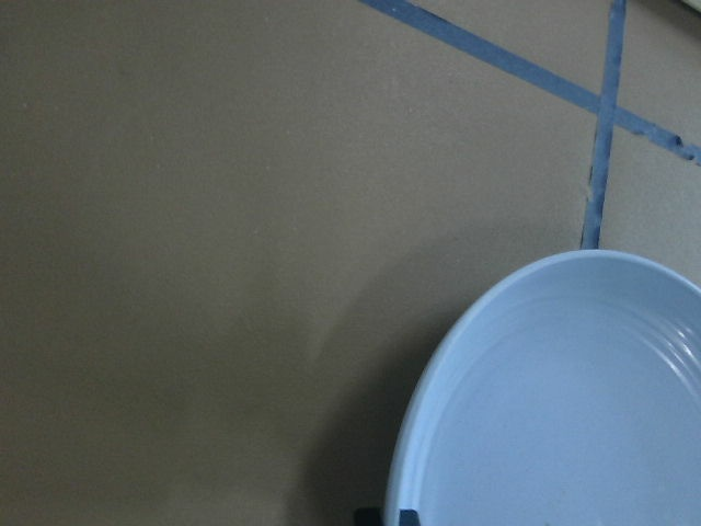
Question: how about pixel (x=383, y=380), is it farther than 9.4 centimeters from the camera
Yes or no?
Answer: Yes.

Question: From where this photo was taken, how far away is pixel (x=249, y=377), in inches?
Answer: 6.6 inches or so.

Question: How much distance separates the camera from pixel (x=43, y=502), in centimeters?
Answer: The depth is 14.4 centimeters.

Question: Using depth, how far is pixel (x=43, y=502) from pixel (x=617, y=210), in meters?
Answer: Around 0.248 meters.

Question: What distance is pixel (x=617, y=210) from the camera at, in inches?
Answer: Approximately 9.3 inches.

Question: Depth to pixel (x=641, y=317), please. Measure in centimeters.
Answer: 22.5 centimeters, roughly.

